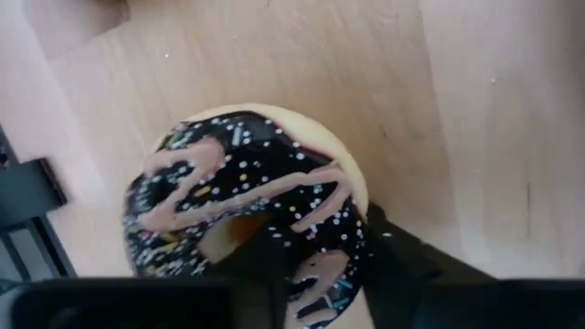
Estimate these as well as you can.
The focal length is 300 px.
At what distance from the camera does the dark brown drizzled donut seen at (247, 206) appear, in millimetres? Roughly 78 millimetres from the viewpoint.
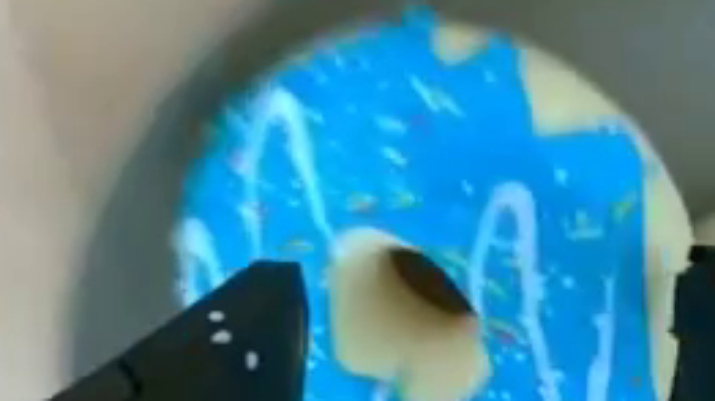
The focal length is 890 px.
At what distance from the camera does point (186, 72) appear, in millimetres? Roughly 150 millimetres from the viewpoint.
